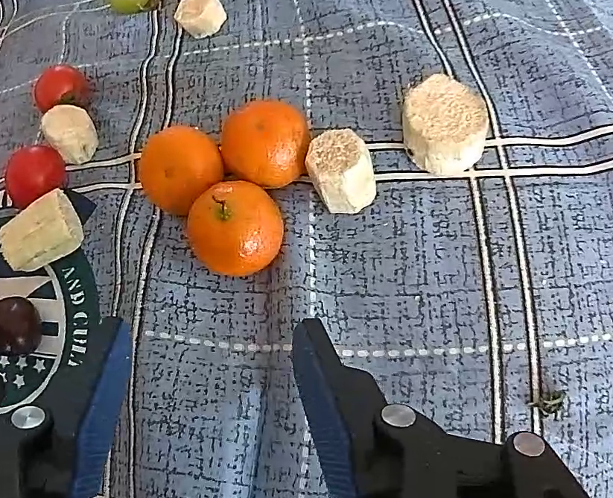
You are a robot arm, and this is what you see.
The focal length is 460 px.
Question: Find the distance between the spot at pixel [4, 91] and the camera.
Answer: Close to 23.6 cm.

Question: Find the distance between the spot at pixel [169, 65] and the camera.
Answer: Close to 22.3 cm.

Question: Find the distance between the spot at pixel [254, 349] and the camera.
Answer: Close to 16.9 cm.

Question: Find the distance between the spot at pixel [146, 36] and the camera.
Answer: Close to 23.9 cm.

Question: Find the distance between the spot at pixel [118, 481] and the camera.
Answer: Close to 15.1 cm.

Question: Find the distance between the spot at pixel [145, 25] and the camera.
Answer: Close to 24.0 cm.

